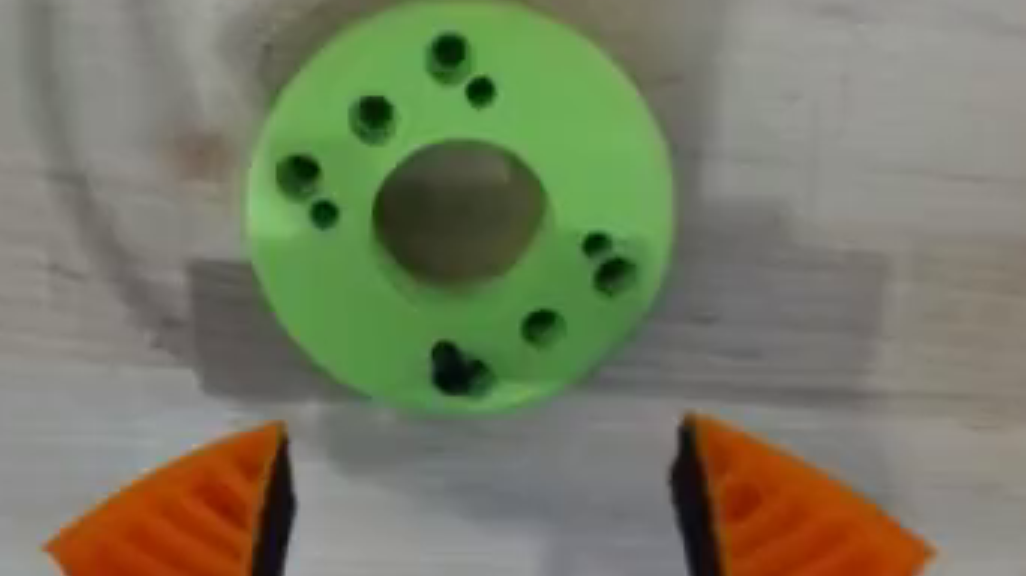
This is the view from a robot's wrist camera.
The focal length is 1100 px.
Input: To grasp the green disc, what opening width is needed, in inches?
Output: That'd be about 3.5 in.
